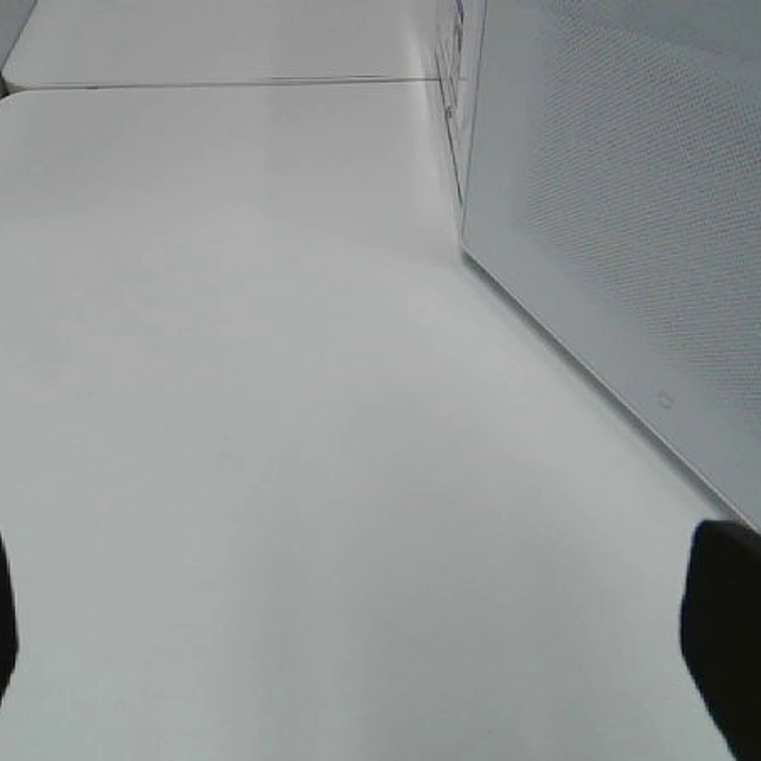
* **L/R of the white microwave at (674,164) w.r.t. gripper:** right
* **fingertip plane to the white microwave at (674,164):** 23.4 cm
